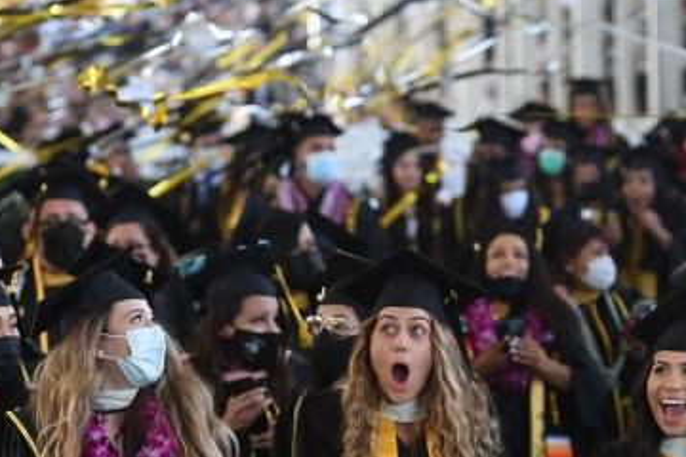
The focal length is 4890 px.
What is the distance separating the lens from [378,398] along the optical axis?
12948mm

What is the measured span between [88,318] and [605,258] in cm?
647

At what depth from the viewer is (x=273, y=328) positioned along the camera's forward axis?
15.5m

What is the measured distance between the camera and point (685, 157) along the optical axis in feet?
88.5

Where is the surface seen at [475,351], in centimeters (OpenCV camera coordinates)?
(47, 43, 1718)

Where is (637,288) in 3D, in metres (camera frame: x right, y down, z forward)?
(1.41, 0.29, 23.41)

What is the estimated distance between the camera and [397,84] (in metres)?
21.1

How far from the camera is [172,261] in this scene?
18.5 m

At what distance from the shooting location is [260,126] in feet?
82.2

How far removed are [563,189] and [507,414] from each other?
804cm

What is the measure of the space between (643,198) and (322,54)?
5.11 metres

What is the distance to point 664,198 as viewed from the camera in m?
23.9

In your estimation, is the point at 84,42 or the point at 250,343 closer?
the point at 250,343

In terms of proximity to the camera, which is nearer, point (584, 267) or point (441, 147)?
point (584, 267)

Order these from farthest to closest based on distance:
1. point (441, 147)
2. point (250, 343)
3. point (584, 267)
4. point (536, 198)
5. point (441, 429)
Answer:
point (441, 147), point (536, 198), point (584, 267), point (250, 343), point (441, 429)

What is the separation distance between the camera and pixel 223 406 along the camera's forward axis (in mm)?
15239

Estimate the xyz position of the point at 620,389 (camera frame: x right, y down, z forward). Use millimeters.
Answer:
(1053, 611, 18567)

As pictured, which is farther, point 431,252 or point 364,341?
point 431,252

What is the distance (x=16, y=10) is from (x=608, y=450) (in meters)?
2.07

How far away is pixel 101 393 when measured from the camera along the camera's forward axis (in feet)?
39.7

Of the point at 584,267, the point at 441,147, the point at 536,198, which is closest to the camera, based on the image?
the point at 584,267

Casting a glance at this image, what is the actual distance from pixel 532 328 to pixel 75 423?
575 cm

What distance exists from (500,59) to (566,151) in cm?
2972
